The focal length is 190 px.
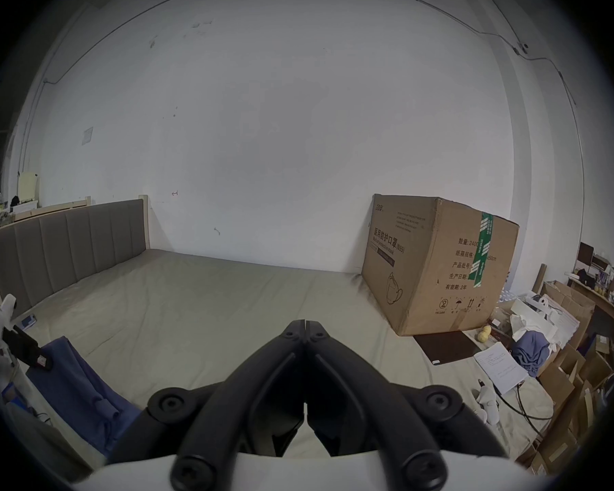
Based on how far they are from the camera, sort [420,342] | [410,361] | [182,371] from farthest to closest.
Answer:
[420,342] > [410,361] > [182,371]

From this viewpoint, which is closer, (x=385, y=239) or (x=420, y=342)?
(x=420, y=342)

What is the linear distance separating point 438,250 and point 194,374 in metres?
0.771

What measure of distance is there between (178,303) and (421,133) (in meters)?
1.593

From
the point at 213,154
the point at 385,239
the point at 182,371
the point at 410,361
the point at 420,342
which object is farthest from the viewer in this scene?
the point at 213,154

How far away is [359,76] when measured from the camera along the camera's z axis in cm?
88.0

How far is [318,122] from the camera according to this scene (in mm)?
972

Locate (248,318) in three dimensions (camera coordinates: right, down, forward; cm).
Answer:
(-20.4, 25.6, 62.9)

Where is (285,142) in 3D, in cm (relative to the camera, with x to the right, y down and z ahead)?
(-12.0, -59.0, 100.2)

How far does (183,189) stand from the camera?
41.32 inches

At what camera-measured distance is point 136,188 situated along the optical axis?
1.022 meters

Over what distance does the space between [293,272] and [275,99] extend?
3.379ft

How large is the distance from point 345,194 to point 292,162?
1.178 ft

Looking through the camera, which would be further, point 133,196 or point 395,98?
point 133,196

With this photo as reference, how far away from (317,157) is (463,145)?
3.611 feet

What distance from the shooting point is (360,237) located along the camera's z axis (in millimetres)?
1155

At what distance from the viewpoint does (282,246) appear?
115.9cm

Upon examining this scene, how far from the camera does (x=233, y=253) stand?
1163mm

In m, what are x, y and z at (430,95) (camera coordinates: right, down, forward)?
(0.859, -1.022, 0.892)

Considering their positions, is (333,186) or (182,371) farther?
(333,186)

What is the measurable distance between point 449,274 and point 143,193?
1792mm

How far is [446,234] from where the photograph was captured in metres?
0.513

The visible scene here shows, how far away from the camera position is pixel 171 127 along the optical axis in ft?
3.063
